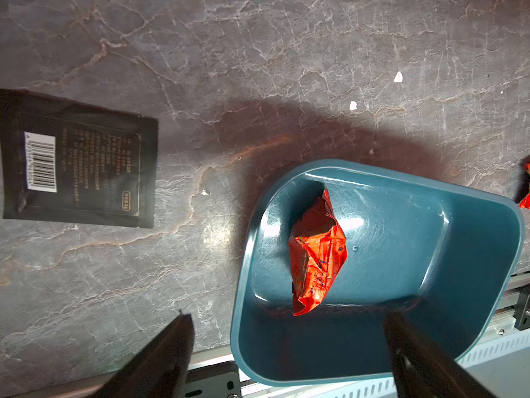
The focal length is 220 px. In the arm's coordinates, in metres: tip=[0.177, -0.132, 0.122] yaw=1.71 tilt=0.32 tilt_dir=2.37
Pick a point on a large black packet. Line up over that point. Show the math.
Large black packet: at (79, 152)
Spot straight below the gripper: (257, 222)
Offset right in the image ~ -0.122 m
Offset up in the image ~ 0.060 m
Image right, in the arm's axes = (cos(yaw), sin(yaw)) = (cos(1.71), sin(1.71)) = (-0.139, 0.990)
Image up, in the arm's axes = (-sin(yaw), cos(yaw)) = (-0.990, -0.139)
Move = offset right * image right + offset up * image up = -0.122 * (-0.139, 0.990) + 0.060 * (-0.990, -0.139) = (-0.042, -0.129) m
Goal = tip + move = (0.177, -0.132) + (-0.042, -0.129) = (0.135, -0.261) m
Distance to move = sqrt((-0.042)**2 + (-0.129)**2) = 0.136 m
Lined up to begin with (within 0.02 m)? 0.136 >= 0.02, so no
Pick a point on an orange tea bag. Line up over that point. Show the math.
Orange tea bag: at (317, 236)
Spot straight below the gripper: (257, 222)
Offset right in the image ~ 0.042 m
Offset up in the image ~ -0.002 m
Image right, in the arm's axes = (cos(yaw), sin(yaw)) = (cos(1.71), sin(1.71)) = (-0.139, 0.990)
Image up, in the arm's axes = (-sin(yaw), cos(yaw)) = (-0.990, -0.139)
Move = offset right * image right + offset up * image up = 0.042 * (-0.139, 0.990) + (-0.002) * (-0.990, -0.139) = (-0.004, 0.042) m
Goal = tip + move = (0.177, -0.132) + (-0.004, 0.042) = (0.173, -0.090) m
Distance to move = sqrt((-0.004)**2 + 0.042**2) = 0.042 m
Lined up to begin with (within 0.02 m)? 0.042 >= 0.02, so no
